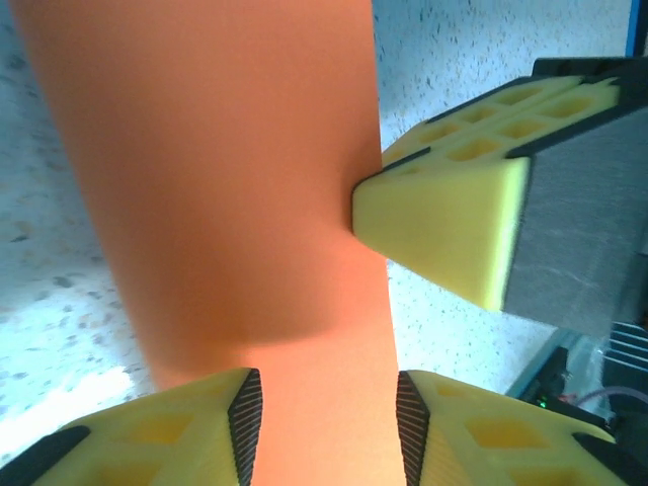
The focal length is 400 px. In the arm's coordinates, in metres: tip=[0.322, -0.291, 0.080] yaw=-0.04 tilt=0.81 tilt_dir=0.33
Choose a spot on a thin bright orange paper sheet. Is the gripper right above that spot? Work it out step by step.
Thin bright orange paper sheet: at (223, 172)
Going straight down, the gripper lands at: (278, 357)
Error right in the picture ≈ -0.012 m
Error up in the picture ≈ 0.050 m
Picture right, in the arm's axes = (cos(yaw), sin(yaw)) = (cos(-0.04), sin(-0.04)) = (0.999, -0.040)
Picture up, in the arm's axes = (-sin(yaw), cos(yaw)) = (0.040, 0.999)
Move = error right × picture right + error up × picture up = -0.012 × (0.999, -0.040) + 0.050 × (0.040, 0.999) = (-0.010, 0.050) m
Target = tip + move = (0.322, -0.291) + (-0.010, 0.050) = (0.312, -0.241) m
Distance to move = √((-0.010)² + 0.050²) = 0.051 m
Lined up (within 0.02 m)? 0.051 ≥ 0.02, so no
